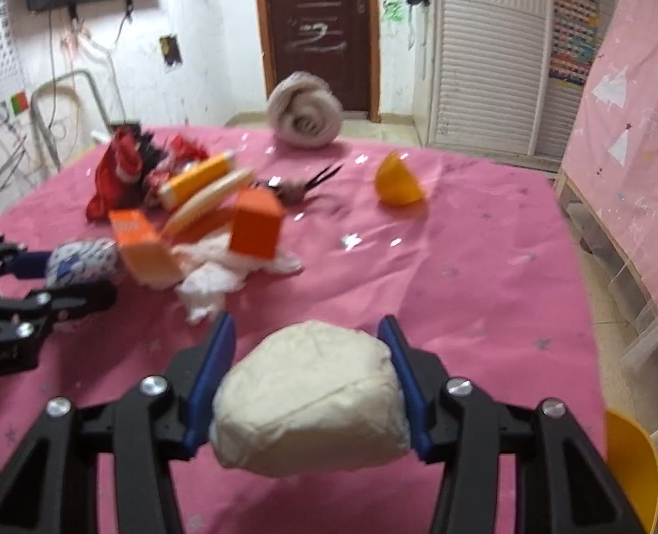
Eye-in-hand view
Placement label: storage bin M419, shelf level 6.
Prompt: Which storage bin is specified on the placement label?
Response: The label specifies storage bin M419.

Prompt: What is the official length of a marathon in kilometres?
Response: 42.195 kilometres.

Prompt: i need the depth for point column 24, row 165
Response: 28.7 inches

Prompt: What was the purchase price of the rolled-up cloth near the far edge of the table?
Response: The price of the rolled-up cloth cannot be determined from the photo.

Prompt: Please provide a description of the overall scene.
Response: A robotic gripper with blue-lined jaws holds a rounded, off-white bundle above a table draped in a shiny pink cover. Various items lie on the table, including orange and red objects, a yellow piece and a rolled-up grey cloth, while part of a second gripper appears at the left. A dark brown door and a white louvred surface are visible in the background.

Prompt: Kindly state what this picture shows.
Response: The picture shows a robotic gripper grasping a pale, rounded bundle over a pink-covered table scattered with assorted objects.

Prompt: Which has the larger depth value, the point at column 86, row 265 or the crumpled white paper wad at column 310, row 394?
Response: the point at column 86, row 265

